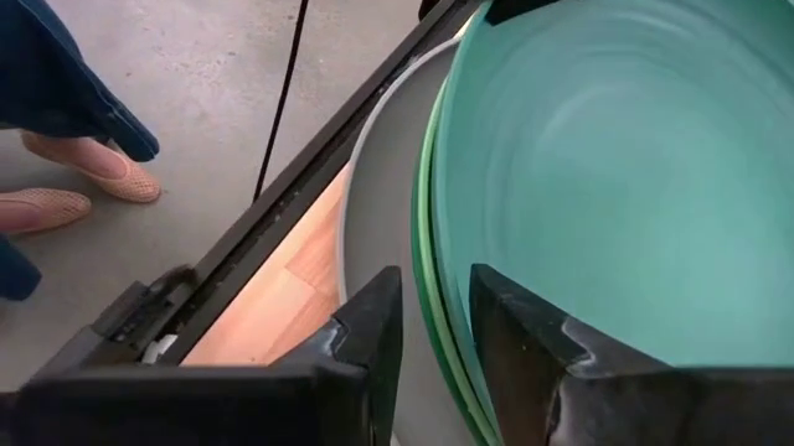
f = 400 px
tool tip to the teal plate at (613, 161) (mm):
103
